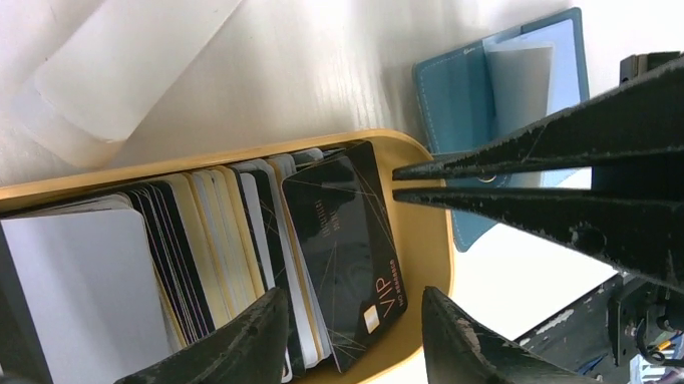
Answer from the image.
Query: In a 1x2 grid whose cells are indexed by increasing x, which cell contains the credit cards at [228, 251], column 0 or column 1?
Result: column 0
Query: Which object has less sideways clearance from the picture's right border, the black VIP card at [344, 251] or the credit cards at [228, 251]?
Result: the black VIP card
